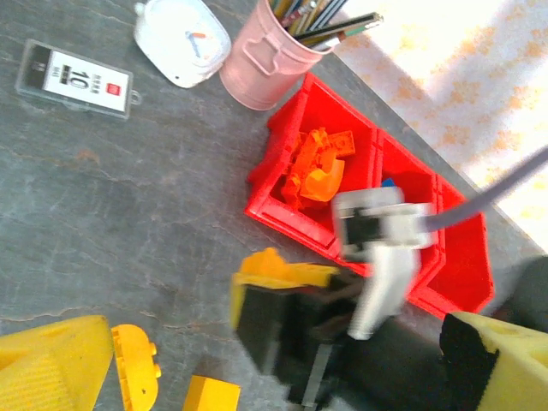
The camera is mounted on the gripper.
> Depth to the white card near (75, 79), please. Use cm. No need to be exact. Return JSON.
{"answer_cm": 31}
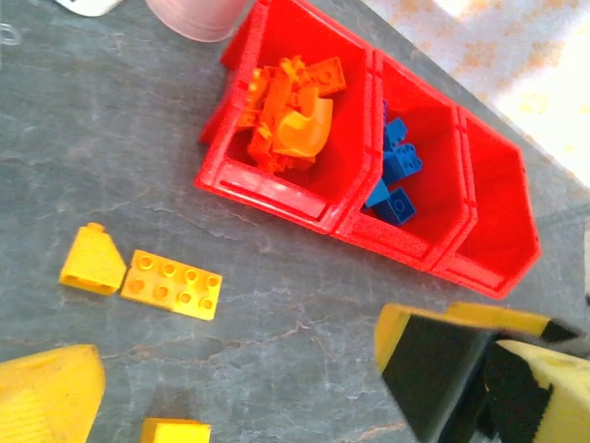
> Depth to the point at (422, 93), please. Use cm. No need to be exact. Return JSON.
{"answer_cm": 40}
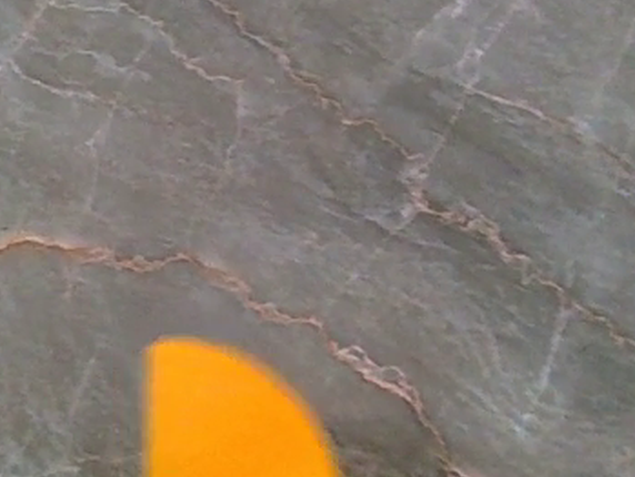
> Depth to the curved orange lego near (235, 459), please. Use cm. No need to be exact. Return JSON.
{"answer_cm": 7}
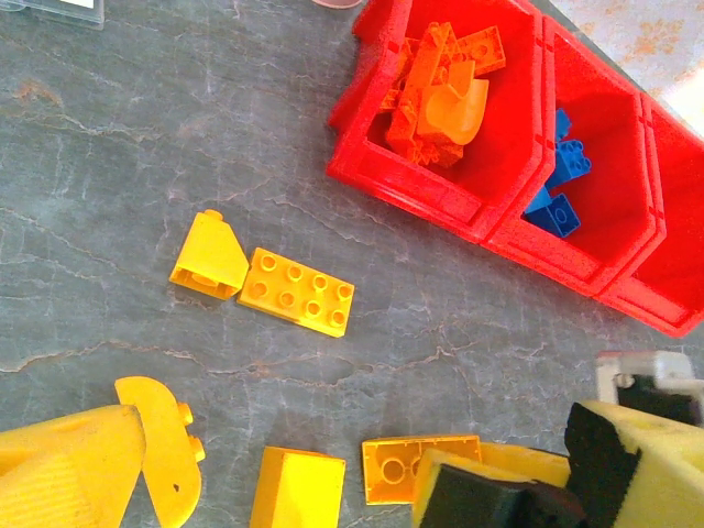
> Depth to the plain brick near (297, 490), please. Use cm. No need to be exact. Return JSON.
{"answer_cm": 19}
